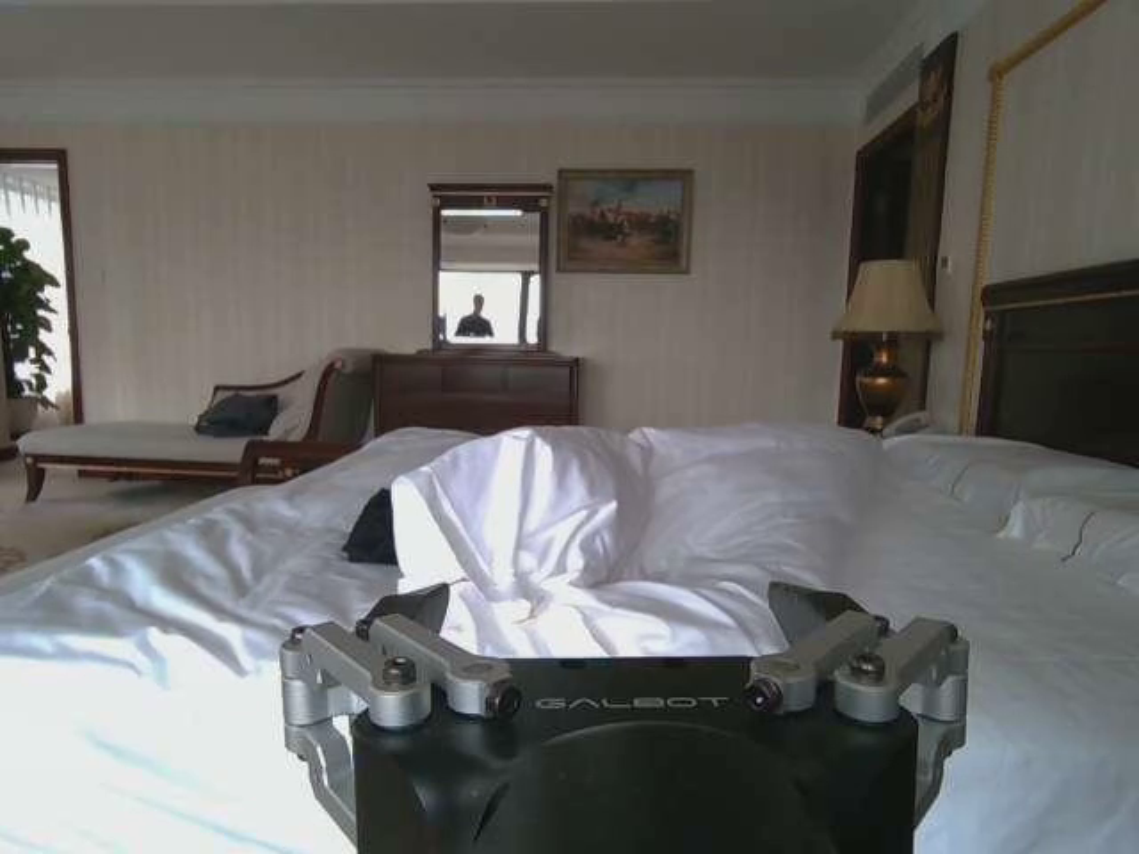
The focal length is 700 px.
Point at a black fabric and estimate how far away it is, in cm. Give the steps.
Position in the image: (239, 413)
Edge pixels: (200, 415), (274, 415)
Size in pixels = 274 − 200 = 74 px
Actual size ≈ 42.6 cm
Depth = focal length × actual size / size in pixels = 700 × 42.6 / 74 = 403.0 cm
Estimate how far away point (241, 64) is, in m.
3.987
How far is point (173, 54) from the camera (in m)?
3.863
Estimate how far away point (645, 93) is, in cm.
413.2
